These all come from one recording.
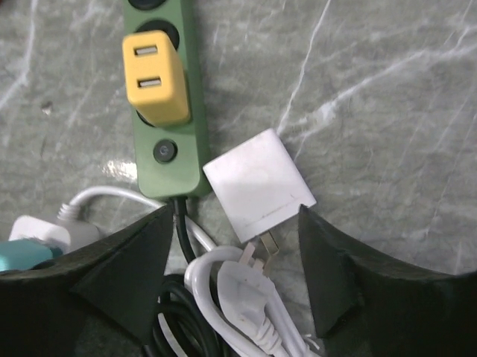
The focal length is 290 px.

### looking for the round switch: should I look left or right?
left

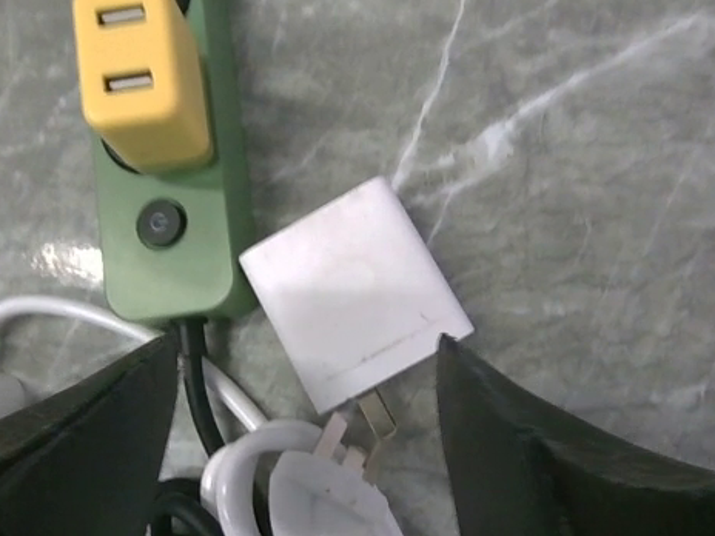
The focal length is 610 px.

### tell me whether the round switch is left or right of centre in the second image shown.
left

